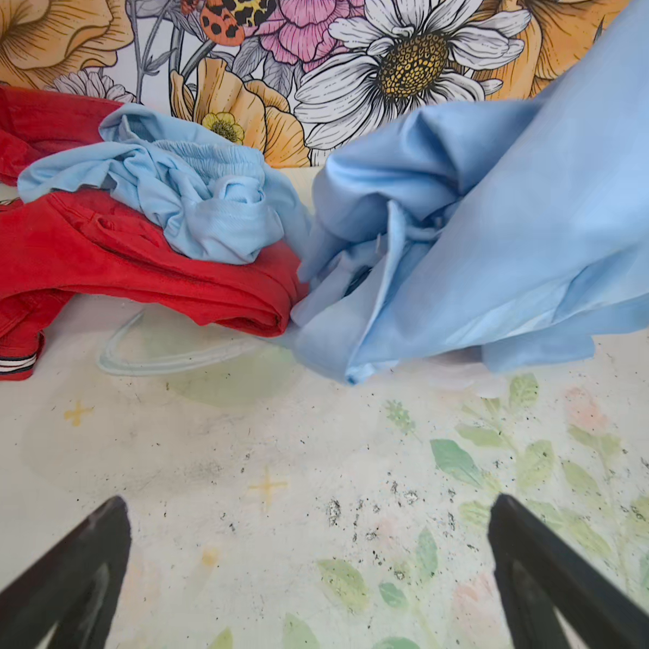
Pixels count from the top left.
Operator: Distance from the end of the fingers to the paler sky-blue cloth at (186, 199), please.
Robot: 11.4 inches.
